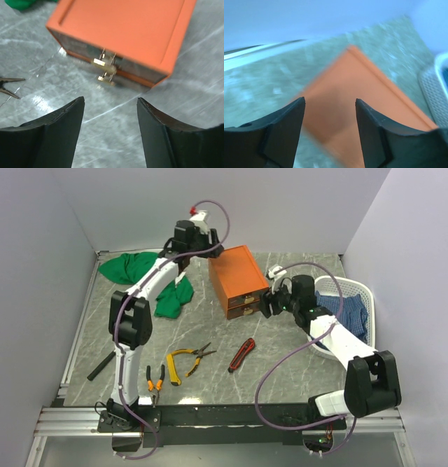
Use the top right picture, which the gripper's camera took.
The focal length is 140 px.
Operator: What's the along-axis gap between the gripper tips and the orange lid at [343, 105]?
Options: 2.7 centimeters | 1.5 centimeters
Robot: 2.7 centimeters
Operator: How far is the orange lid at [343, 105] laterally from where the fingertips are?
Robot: 1.7 centimeters right
